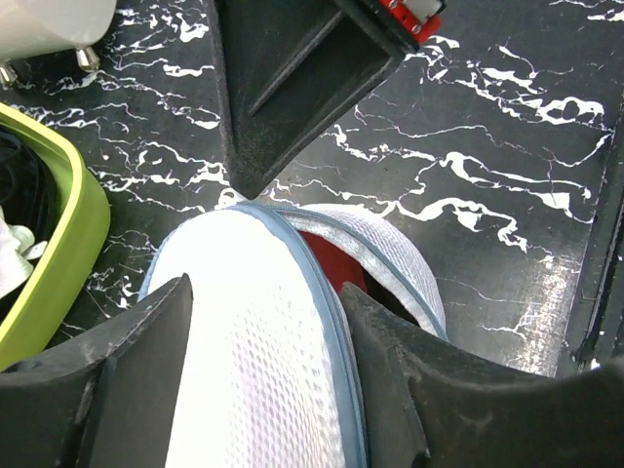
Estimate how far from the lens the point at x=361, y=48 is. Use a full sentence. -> The depth at the point at x=361, y=48 is 137 mm.
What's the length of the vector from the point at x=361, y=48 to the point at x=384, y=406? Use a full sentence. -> The distance separating the point at x=361, y=48 and the point at x=384, y=406 is roughly 107 mm.
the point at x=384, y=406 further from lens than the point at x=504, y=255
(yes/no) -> no
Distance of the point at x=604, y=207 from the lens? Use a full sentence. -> The point at x=604, y=207 sits 321 mm from the camera.
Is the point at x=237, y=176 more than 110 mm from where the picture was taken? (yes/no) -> yes
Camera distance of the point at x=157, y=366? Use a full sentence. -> The point at x=157, y=366 appears at a camera distance of 103 mm.
